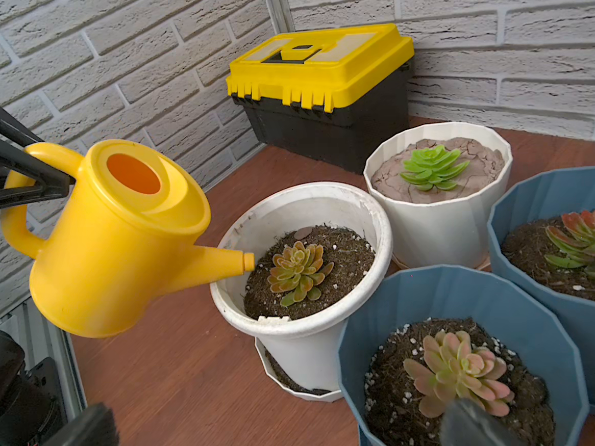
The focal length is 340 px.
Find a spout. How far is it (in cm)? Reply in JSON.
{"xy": [217, 265], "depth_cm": 28.1}
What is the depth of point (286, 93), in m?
0.61
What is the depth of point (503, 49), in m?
0.52
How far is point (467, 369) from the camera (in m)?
0.22
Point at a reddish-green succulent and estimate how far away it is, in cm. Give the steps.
Pixel: (298, 271)
Edges: (284, 249), (316, 299)
Span in pixels = √((316 - 284)² + (299 - 249)²) = 59 px
Physical span ≈ 6.0 cm
Distance = focal length · physical span / span in pixels = 340 · 6.0 / 59 = 34.6 cm
